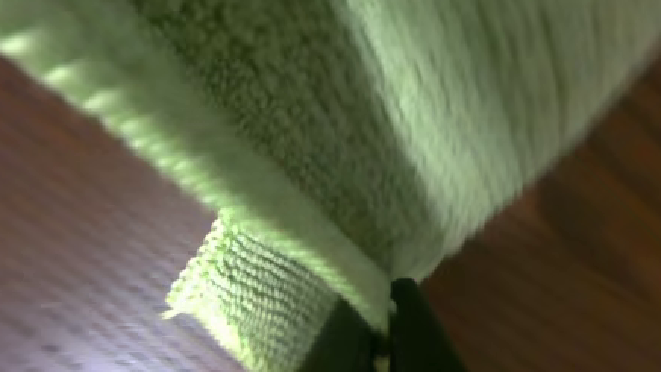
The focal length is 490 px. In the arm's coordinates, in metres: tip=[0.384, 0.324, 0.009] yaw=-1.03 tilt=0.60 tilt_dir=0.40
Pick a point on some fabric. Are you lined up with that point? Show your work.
Fabric: at (347, 37)
Going straight down, the gripper lands at: (368, 302)
Gap right in the image ~ -0.006 m
Gap up in the image ~ 0.058 m
Image right, in the arm's axes = (cos(yaw), sin(yaw)) = (cos(-1.03), sin(-1.03)) = (0.515, -0.857)
Image up, in the arm's axes = (-sin(yaw), cos(yaw)) = (0.857, 0.515)
Move = gap right * image right + gap up * image up = -0.006 * (0.515, -0.857) + 0.058 * (0.857, 0.515) = (0.047, 0.035) m
New position = tip + move = (0.384, 0.324) + (0.047, 0.035) = (0.431, 0.359) m
Length of the move = sqrt(0.047**2 + 0.035**2) = 0.059 m
Lined up (within 0.02 m)? 0.059 >= 0.02, so no
